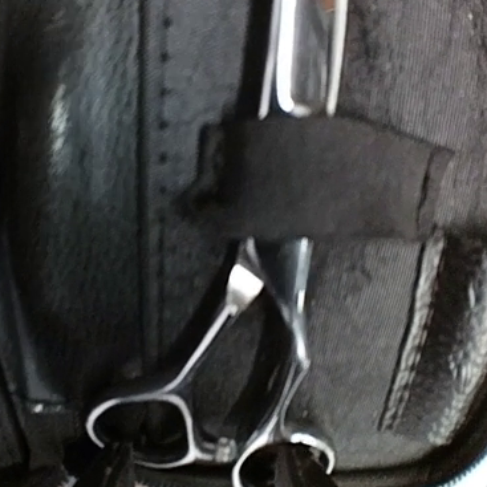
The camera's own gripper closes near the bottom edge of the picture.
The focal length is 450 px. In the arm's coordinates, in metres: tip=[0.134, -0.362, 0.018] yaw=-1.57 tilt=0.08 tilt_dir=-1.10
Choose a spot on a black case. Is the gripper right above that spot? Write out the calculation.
Black case: pixel (28, 60)
Going straight down, the gripper lands at: (205, 463)
Offset right in the image ≈ -0.027 m
Offset up in the image ≈ 0.085 m
Image right, in the arm's axes = (cos(yaw), sin(yaw)) = (cos(-1.57), sin(-1.57)) = (0.001, -1.000)
Image up, in the arm's axes = (-sin(yaw), cos(yaw)) = (1.000, 0.001)
Move = offset right × image right + offset up × image up = -0.027 × (0.001, -1.000) + 0.085 × (1.000, 0.001) = (0.085, 0.027) m
Goal = tip + move = (0.134, -0.362) + (0.085, 0.027) = (0.219, -0.335) m
Length of the move = √(0.085² + 0.027²) = 0.089 m
Lined up (within 0.02 m)? 0.089 ≥ 0.02, so no
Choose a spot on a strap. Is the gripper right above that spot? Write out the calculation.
Strap: pixel (279, 178)
Going straight down, the gripper lands at: (205, 463)
Offset right in the image ≈ 0.010 m
Offset up in the image ≈ 0.066 m
Image right, in the arm's axes = (cos(yaw), sin(yaw)) = (cos(-1.57), sin(-1.57)) = (0.001, -1.000)
Image up, in the arm's axes = (-sin(yaw), cos(yaw)) = (1.000, 0.001)
Move = offset right × image right + offset up × image up = 0.010 × (0.001, -1.000) + 0.066 × (1.000, 0.001) = (0.066, -0.010) m
Goal = tip + move = (0.134, -0.362) + (0.066, -0.010) = (0.200, -0.372) m
Length of the move = √(0.066² + (-0.010)²) = 0.067 m
Lined up (within 0.02 m)? 0.067 ≥ 0.02, so no
